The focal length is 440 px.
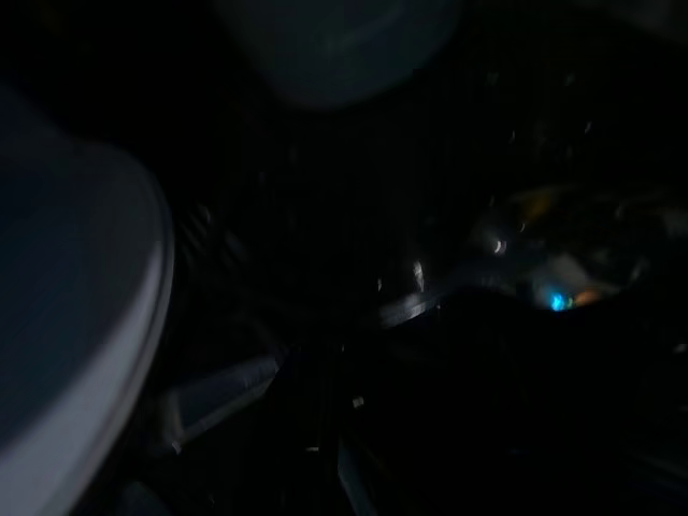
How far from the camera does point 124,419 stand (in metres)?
0.160

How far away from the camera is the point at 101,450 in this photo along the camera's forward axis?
0.153 metres

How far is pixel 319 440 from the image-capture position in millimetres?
73

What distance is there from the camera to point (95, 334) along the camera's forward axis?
17.8 centimetres

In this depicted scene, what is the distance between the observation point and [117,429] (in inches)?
6.19

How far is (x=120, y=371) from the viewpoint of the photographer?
168 mm

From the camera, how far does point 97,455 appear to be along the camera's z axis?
0.501 feet
